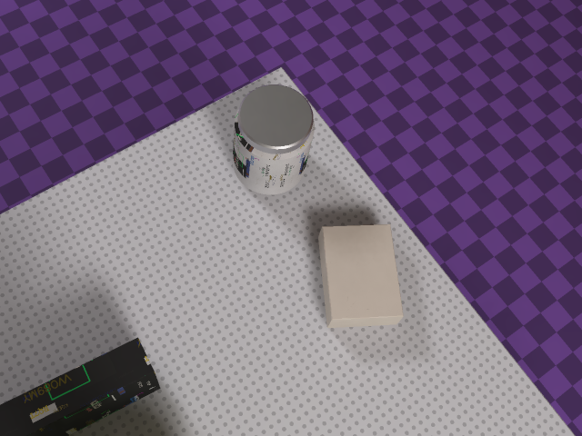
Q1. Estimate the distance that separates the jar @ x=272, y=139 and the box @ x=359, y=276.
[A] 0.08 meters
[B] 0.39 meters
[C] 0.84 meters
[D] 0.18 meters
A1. [D]

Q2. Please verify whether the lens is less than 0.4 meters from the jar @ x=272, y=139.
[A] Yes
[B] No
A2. [B]

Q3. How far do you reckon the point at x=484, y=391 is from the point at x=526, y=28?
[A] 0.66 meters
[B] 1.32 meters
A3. [B]

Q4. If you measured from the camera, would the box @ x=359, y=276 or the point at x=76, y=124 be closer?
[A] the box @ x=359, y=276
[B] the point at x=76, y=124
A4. [A]

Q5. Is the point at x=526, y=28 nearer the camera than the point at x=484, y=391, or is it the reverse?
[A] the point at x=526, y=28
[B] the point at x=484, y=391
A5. [B]

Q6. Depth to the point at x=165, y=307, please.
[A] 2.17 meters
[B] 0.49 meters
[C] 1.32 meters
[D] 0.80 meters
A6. [D]

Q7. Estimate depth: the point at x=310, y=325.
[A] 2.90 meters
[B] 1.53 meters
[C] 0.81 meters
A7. [C]

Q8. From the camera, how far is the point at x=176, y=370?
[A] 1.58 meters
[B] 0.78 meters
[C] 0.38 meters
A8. [B]

